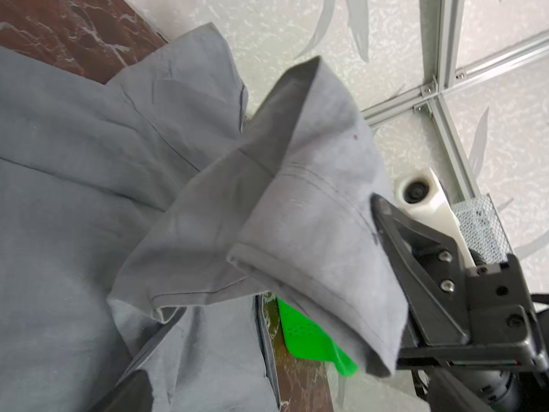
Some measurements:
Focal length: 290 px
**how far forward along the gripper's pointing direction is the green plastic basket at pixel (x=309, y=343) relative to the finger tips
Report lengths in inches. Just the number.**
10.0

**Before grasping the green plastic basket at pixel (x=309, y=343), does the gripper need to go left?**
Nope

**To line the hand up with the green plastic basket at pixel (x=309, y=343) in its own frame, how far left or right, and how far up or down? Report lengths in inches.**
1.4 right / 10.4 down

